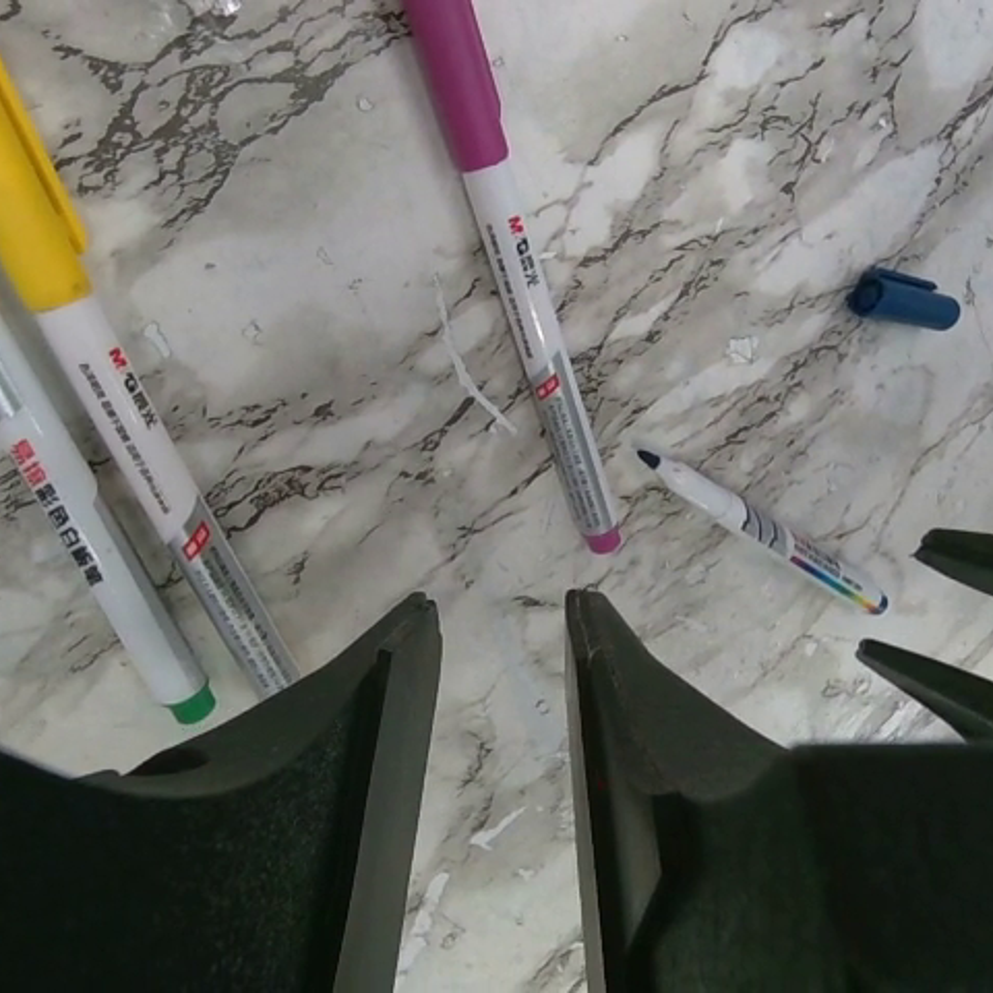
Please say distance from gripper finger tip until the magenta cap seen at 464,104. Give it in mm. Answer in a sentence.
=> Distance from the claw tips to the magenta cap seen at 464,104 is estimated at 95 millimeters.
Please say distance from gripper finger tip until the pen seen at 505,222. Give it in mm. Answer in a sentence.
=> Distance from the claw tips to the pen seen at 505,222 is estimated at 78 millimeters.
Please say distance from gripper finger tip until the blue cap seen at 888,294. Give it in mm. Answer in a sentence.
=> Distance from the claw tips to the blue cap seen at 888,294 is estimated at 155 millimeters.
